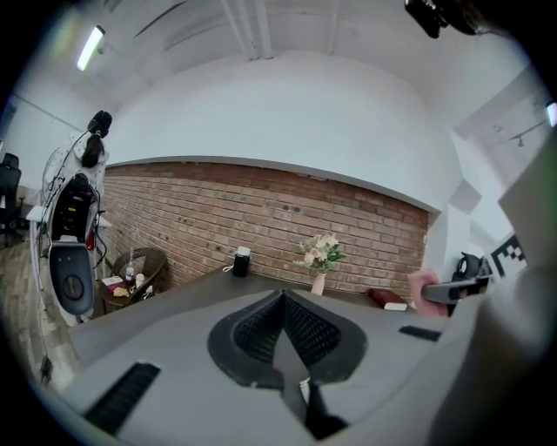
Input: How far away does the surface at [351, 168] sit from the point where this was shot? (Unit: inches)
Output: ~25.9 in
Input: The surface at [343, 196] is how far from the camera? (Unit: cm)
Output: ~78.5 cm
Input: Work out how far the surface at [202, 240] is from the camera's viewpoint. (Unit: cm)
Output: ~84.0 cm
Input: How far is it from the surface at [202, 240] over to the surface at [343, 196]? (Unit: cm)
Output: ~99.7 cm
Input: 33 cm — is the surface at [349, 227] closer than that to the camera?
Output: Nope
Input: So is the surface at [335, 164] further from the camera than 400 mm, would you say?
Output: Yep
